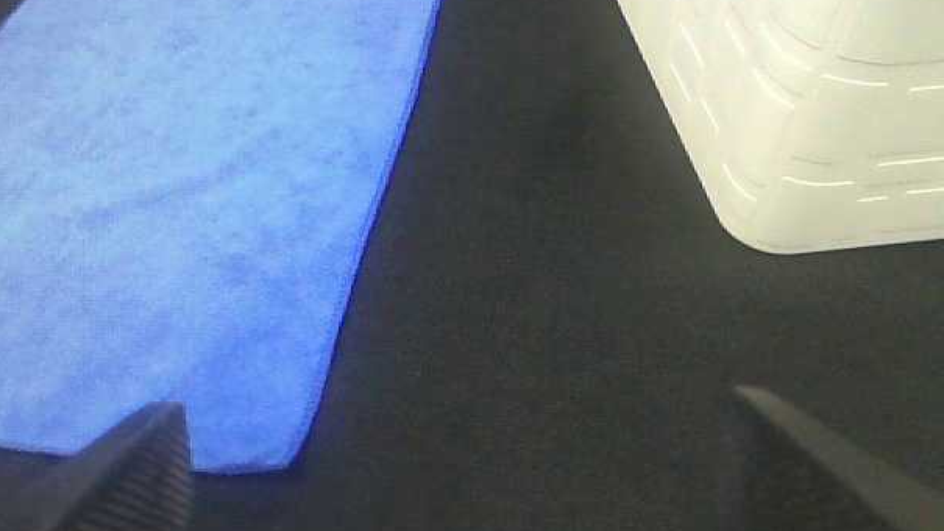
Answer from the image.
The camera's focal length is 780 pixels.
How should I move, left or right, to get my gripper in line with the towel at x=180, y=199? left
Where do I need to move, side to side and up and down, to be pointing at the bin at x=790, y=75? right by 6.2in / up by 0.8in
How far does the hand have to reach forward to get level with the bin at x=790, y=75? 9.8in
